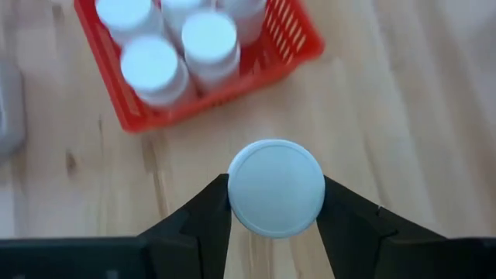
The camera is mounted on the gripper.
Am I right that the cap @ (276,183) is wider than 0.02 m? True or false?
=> True.
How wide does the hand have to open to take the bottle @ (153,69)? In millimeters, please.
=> 37 mm.
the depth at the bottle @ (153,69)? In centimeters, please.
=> 16.1 cm.
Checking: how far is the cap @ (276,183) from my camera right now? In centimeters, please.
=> 9.1 cm.
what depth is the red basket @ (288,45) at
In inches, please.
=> 8.7 in.
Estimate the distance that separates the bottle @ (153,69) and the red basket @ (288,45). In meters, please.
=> 0.119 m.
